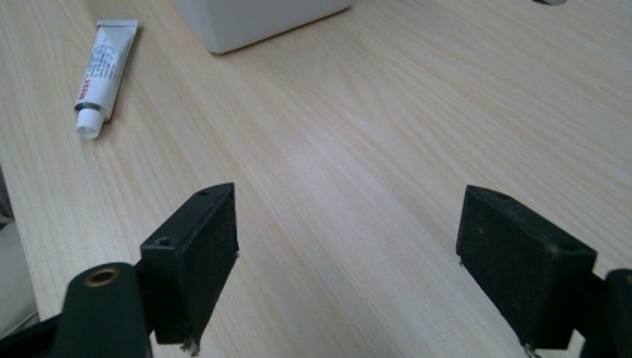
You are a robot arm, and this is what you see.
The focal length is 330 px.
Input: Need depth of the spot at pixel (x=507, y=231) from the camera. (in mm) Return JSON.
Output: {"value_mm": 77}
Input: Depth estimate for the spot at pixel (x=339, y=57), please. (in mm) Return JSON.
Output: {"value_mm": 288}
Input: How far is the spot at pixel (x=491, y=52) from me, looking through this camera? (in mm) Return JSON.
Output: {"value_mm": 299}
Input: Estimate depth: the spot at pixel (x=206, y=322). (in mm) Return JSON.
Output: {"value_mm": 77}
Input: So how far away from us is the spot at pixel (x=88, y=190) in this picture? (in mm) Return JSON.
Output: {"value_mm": 212}
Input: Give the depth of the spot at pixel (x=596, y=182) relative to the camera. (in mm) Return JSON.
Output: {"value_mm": 228}
